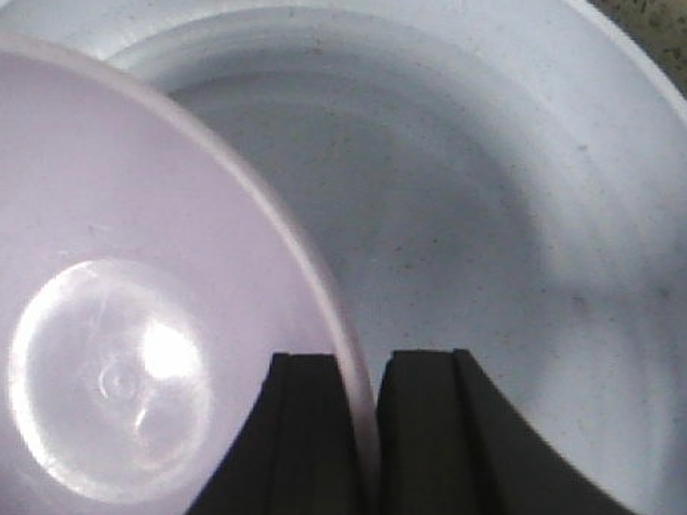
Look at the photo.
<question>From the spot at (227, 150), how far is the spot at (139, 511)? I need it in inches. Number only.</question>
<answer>3.9</answer>
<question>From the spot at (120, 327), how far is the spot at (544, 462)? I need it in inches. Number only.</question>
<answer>4.3</answer>
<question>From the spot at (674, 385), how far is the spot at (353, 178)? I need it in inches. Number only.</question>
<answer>3.4</answer>
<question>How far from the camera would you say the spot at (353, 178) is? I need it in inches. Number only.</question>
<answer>7.2</answer>
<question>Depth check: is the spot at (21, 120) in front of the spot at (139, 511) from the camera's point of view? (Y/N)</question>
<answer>Y</answer>
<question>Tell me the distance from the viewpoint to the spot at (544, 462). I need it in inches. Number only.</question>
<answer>3.4</answer>
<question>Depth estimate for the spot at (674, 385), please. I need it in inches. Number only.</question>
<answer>6.0</answer>
